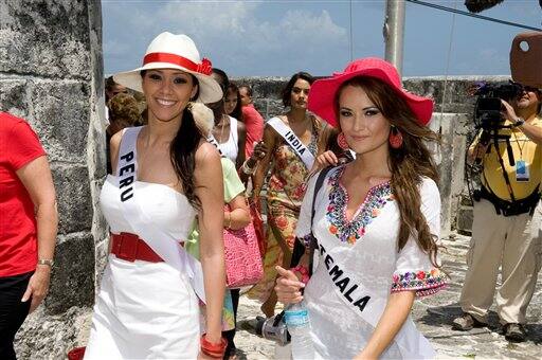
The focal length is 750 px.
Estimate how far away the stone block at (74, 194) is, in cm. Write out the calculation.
Edges: (69, 165), (77, 231)
Actual size ≈ 31.6 cm
Size in pixels = √((77 - 69)² + (231 - 165)²) = 66 px
Distance from the camera = focal length × actual size / size in pixels = 750 × 31.6 / 66 = 359.1 cm
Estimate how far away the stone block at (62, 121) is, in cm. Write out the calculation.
Edges: (59, 80), (59, 161)
Actual size ≈ 37.5 cm
Size in pixels = 161 - 80 = 81 px
Distance from the camera = focal length × actual size / size in pixels = 750 × 37.5 / 81 = 347.2 cm
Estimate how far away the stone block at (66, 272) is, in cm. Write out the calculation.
Edges: (69, 233), (67, 310)
Actual size ≈ 36.5 cm
Size in pixels = √((69 - 67)² + (310 - 233)²) = 77 px
Distance from the camera = focal length × actual size / size in pixels = 750 × 36.5 / 77 = 355.5 cm
